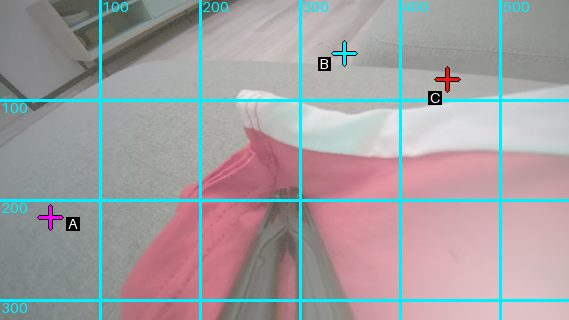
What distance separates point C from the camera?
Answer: From the viewpoint of this photo, point C is 7.1 inches away.
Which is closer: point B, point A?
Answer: Of the two, point B and point A, the one nearest the camera is point A.
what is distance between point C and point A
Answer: Point C and point A are 13.1 inches apart.
